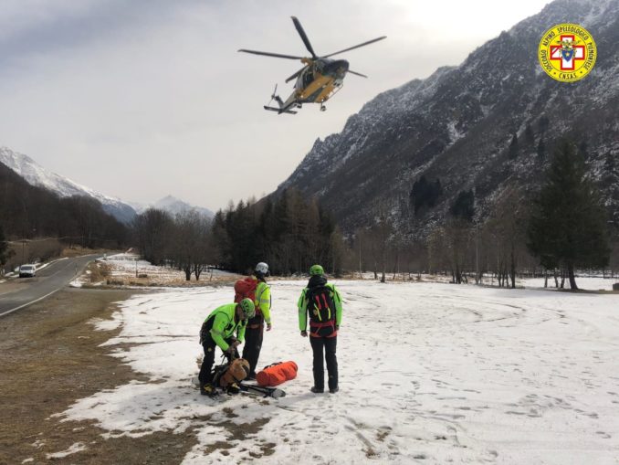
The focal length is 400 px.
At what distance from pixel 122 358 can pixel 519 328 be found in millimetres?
14045

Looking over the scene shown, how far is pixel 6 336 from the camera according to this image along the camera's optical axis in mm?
13523

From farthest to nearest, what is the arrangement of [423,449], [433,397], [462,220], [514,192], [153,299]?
[462,220]
[514,192]
[153,299]
[433,397]
[423,449]

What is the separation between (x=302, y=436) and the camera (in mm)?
5402

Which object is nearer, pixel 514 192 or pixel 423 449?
pixel 423 449

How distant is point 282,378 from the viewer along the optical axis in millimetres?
7848

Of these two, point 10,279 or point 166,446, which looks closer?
point 166,446

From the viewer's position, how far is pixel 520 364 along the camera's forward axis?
9734 mm

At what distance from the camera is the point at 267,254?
68688 mm

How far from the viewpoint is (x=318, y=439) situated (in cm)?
529

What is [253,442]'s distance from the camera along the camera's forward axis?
17.2 feet

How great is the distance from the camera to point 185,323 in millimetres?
16359

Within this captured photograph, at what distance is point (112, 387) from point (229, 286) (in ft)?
108

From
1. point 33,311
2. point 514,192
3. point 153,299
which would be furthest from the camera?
point 514,192

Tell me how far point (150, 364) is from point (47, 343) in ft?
15.9

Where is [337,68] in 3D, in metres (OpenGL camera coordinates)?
(1.65, 9.69, -23.66)

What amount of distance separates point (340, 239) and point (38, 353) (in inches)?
2366

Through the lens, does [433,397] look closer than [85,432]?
No

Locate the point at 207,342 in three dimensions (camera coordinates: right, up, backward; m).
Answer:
(-1.80, -1.94, -7.07)

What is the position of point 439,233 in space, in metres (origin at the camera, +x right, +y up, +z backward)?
(24.42, -0.17, -74.88)

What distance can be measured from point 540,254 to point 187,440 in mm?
39034

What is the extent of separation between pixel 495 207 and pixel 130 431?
5099 cm

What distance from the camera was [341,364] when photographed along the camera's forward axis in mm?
9867
